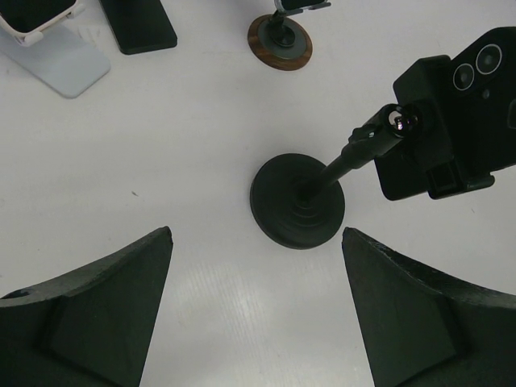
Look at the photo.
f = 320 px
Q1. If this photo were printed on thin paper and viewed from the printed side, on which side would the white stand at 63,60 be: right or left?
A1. left

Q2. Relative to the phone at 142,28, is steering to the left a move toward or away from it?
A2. toward

